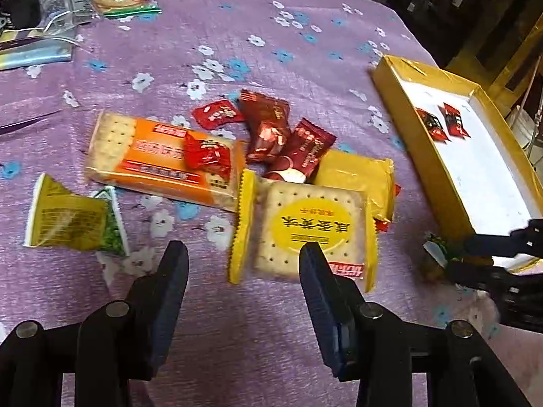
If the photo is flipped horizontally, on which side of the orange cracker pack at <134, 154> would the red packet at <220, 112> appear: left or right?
left
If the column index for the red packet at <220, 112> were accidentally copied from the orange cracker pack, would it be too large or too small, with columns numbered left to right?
too small
